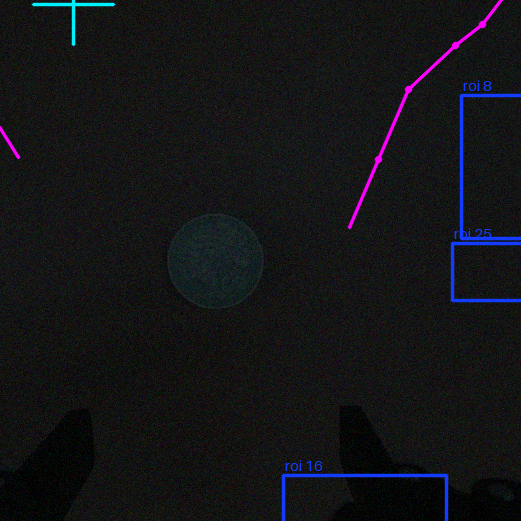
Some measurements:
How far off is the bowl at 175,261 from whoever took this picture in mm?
608 mm.
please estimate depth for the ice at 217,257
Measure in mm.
612 mm.
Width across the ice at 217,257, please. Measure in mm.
98 mm.
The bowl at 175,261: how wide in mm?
138 mm.
